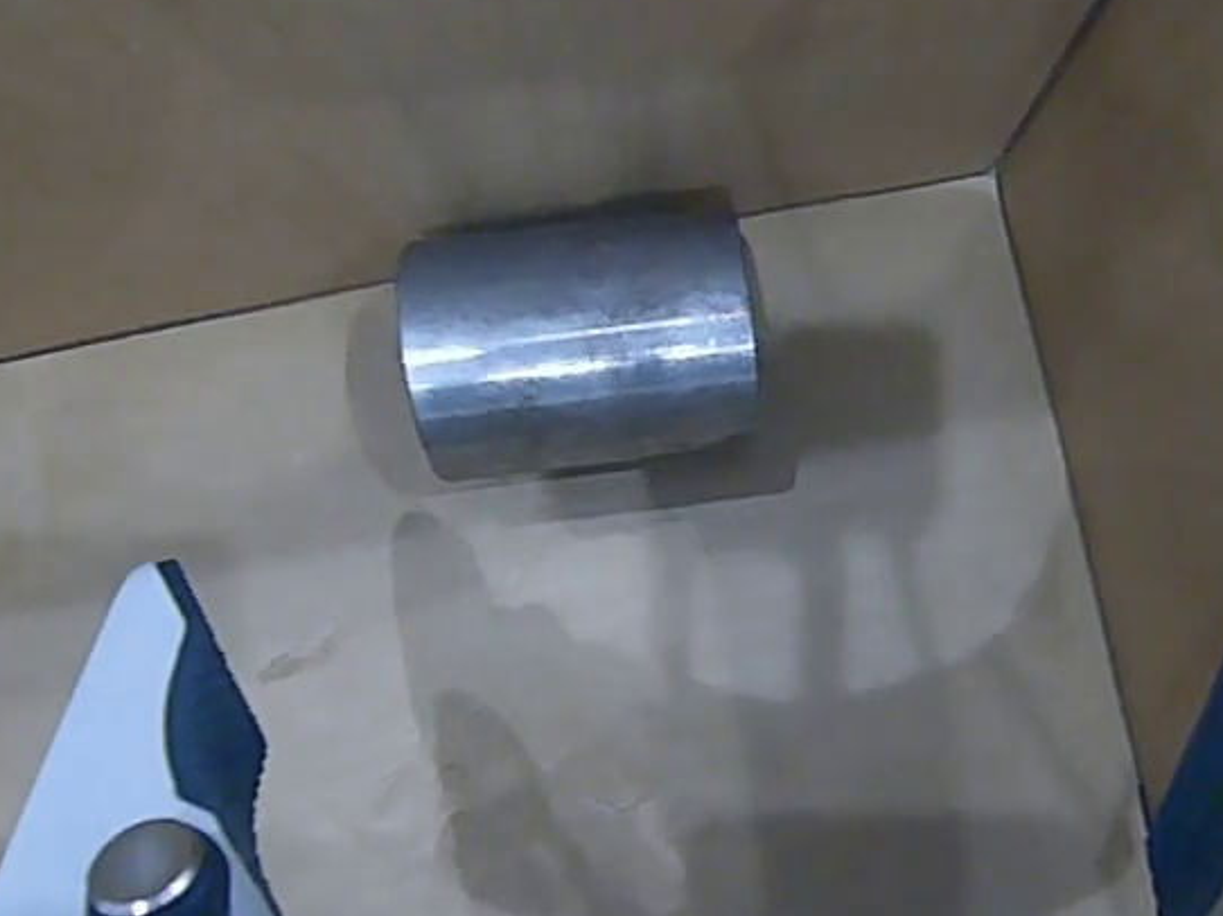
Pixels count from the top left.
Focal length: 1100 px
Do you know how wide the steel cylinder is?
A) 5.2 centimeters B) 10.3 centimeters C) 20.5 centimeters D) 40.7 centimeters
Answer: A
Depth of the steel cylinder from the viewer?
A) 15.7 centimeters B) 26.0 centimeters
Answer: A
